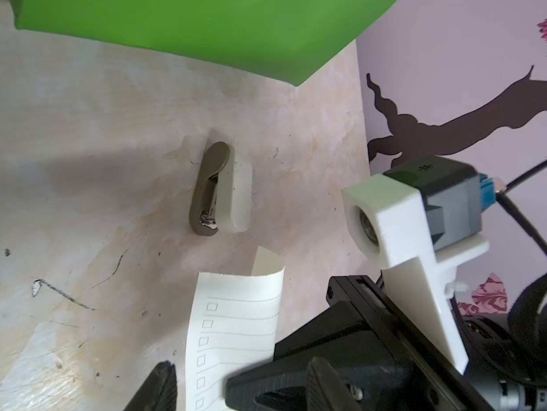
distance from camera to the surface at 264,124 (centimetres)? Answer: 30.1 cm
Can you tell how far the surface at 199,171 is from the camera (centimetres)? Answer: 22.6 cm
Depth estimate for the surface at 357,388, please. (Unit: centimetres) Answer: 14.2 cm
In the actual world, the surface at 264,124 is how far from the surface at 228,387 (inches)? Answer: 8.8 in
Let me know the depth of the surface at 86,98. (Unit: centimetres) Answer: 15.7 cm
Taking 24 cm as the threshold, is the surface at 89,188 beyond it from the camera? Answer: nope
